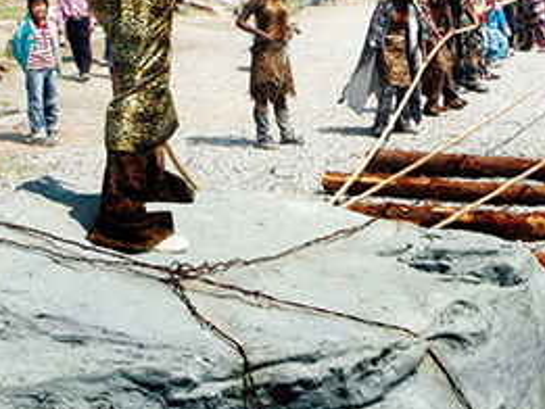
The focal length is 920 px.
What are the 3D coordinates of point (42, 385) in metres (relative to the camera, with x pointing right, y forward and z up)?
(-0.63, 2.68, -0.50)

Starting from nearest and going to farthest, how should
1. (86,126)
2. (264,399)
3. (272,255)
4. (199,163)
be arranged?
(264,399), (272,255), (199,163), (86,126)

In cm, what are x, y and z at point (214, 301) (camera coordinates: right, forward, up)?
(-19, 312, -32)

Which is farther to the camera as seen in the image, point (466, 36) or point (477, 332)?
point (466, 36)

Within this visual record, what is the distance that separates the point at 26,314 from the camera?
2.89 meters

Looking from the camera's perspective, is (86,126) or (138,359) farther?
(86,126)

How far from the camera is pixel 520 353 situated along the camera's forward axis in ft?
10.5

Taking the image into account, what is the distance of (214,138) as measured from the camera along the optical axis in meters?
10.2

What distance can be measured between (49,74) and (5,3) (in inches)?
287

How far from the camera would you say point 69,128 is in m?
10.9

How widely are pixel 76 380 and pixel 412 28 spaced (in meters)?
7.41

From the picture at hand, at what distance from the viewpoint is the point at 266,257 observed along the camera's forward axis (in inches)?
142

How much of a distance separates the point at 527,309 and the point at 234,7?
61.8 ft

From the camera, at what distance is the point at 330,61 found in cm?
1615

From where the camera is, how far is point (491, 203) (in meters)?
7.01

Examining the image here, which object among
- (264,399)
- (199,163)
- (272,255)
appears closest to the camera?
(264,399)

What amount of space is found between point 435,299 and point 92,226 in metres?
1.33

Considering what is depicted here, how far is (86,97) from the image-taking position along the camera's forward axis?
12.7m

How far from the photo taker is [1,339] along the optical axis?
283 cm

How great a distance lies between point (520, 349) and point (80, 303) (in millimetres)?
1491

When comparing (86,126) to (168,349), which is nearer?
(168,349)

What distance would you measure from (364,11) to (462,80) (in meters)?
11.7

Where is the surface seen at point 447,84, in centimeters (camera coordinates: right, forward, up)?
(220, 1132, 150)
